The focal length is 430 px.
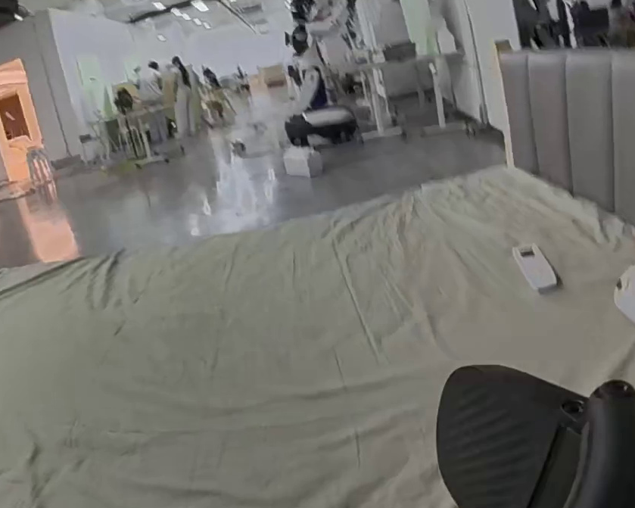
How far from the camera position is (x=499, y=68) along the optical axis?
1.14m

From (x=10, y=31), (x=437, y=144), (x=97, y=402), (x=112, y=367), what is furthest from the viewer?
(x=10, y=31)

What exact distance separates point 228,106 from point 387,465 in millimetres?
7286

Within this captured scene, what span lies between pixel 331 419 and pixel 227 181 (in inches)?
139.75

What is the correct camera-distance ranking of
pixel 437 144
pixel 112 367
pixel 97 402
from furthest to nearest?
pixel 437 144 > pixel 112 367 > pixel 97 402

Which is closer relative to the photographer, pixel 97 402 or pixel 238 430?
pixel 238 430

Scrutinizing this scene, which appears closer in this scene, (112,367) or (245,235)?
(112,367)

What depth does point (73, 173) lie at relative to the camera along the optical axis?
6.08 metres

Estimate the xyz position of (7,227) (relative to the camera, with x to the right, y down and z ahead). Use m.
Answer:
(-3.339, -0.166, 3.830)

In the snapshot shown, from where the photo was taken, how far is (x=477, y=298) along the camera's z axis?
2.421 ft

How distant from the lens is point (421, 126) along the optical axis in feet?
13.79

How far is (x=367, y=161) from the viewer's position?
352.4cm

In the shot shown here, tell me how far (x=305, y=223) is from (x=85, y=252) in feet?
7.24

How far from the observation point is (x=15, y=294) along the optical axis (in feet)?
3.37

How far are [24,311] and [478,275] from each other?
3.481 feet

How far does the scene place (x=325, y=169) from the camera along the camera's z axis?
11.633ft

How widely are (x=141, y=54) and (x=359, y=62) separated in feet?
15.78

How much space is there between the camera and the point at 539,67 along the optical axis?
94.0 cm

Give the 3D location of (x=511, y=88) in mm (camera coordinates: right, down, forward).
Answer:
(574, -426, 1106)

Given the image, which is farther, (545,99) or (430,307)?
(545,99)

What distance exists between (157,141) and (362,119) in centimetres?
335.9

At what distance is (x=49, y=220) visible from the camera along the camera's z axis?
12.494ft

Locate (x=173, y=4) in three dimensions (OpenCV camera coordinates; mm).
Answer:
(-2434, -4492, 6501)
